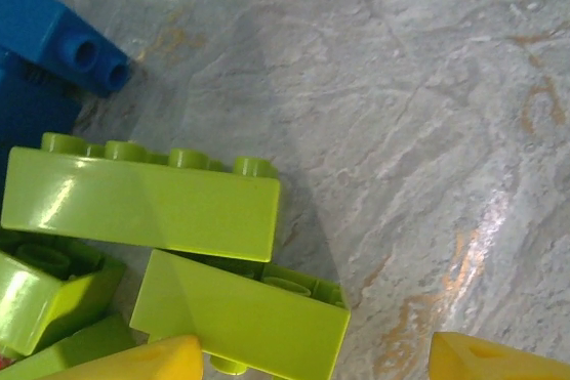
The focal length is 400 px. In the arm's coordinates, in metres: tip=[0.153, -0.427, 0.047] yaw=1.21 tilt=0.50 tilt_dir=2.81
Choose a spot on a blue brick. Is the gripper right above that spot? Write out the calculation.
Blue brick: pixel (36, 31)
Going straight down, the gripper lands at: (313, 355)
Offset right in the image ≈ -0.064 m
Offset up in the image ≈ 0.076 m
Image right, in the arm's axes = (cos(yaw), sin(yaw)) = (cos(1.21), sin(1.21)) = (0.353, 0.936)
Image up, in the arm's axes = (-sin(yaw), cos(yaw)) = (-0.936, 0.353)
Move = offset right × image right + offset up × image up = -0.064 × (0.353, 0.936) + 0.076 × (-0.936, 0.353) = (-0.094, -0.033) m
Goal = tip + move = (0.153, -0.427) + (-0.094, -0.033) = (0.059, -0.460) m
Length of the move = √((-0.094)² + (-0.033)²) = 0.100 m
Lined up (within 0.02 m)? 0.100 ≥ 0.02, so no
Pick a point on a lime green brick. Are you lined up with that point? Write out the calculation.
Lime green brick: pixel (242, 317)
Going straight down, the gripper lands at: (313, 355)
Offset right in the image ≈ -0.016 m
Offset up in the image ≈ 0.009 m
Image right, in the arm's axes = (cos(yaw), sin(yaw)) = (cos(1.21), sin(1.21)) = (0.353, 0.936)
Image up, in the arm's axes = (-sin(yaw), cos(yaw)) = (-0.936, 0.353)
Move = offset right × image right + offset up × image up = -0.016 × (0.353, 0.936) + 0.009 × (-0.936, 0.353) = (-0.014, -0.012) m
Goal = tip + move = (0.153, -0.427) + (-0.014, -0.012) = (0.139, -0.439) m
Length of the move = √((-0.014)² + (-0.012)²) = 0.018 m
Lined up (within 0.02 m)? 0.018 < 0.02, so yes
